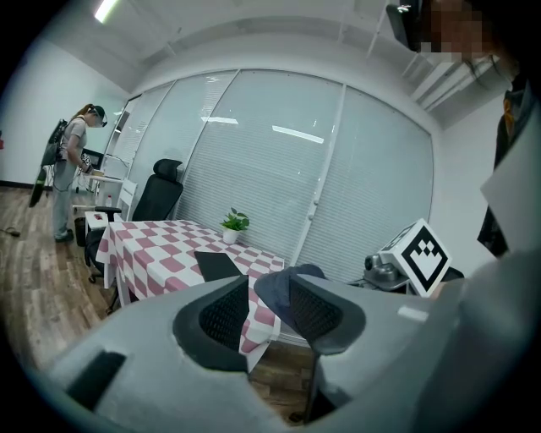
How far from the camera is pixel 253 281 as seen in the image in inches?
18.27

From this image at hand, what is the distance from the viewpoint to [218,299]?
2.67 inches

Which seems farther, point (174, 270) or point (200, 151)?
point (200, 151)

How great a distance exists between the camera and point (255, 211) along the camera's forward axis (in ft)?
2.98

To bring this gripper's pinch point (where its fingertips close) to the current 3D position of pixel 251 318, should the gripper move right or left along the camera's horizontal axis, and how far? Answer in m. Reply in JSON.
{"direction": "left", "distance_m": 0.057}

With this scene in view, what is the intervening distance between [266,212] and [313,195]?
0.35 metres

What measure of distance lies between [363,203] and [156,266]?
116.2 cm

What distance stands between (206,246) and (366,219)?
1.04m

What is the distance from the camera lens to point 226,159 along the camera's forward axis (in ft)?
3.08

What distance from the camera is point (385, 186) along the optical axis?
0.77 meters

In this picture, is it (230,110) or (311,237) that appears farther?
(230,110)

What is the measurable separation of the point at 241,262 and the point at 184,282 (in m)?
0.30

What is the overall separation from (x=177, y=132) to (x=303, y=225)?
150.7 cm

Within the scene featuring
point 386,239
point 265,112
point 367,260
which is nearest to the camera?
point 367,260

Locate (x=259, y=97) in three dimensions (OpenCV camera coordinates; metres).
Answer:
(-0.093, -1.047, 0.905)

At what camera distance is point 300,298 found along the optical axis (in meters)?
0.09

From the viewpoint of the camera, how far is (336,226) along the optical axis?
0.82 metres

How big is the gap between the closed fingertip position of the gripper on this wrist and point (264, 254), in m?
0.71

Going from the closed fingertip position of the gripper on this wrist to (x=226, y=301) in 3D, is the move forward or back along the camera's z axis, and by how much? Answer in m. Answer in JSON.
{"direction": "back", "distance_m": 0.035}

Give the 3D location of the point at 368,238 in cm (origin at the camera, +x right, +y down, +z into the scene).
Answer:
(71.1, 17.3, 78.8)

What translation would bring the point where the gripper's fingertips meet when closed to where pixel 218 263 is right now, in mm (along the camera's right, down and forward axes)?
(-219, 147, 371)

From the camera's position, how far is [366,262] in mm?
154

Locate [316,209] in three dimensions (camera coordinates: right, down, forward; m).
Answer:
(0.315, -0.035, 0.840)

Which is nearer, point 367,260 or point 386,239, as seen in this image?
point 367,260

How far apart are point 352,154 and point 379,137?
0.36 meters

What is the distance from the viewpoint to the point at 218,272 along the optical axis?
41.9cm

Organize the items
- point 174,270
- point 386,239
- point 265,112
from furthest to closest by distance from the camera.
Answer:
point 265,112, point 386,239, point 174,270
